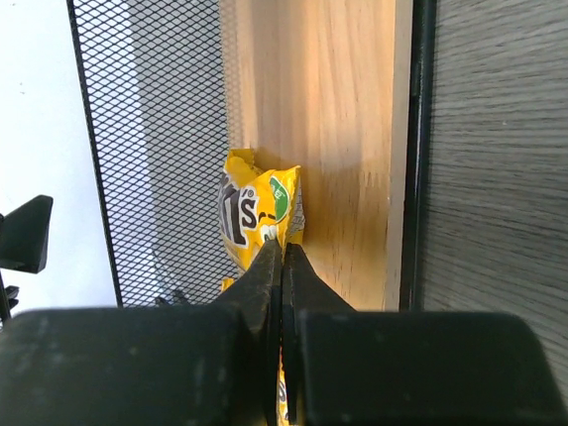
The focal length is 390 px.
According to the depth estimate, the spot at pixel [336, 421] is 3.0 cm from the camera.
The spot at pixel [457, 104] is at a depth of 11.7 cm.
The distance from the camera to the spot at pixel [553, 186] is 9.6 cm.
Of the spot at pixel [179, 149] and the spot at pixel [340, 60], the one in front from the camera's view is the spot at pixel [340, 60].
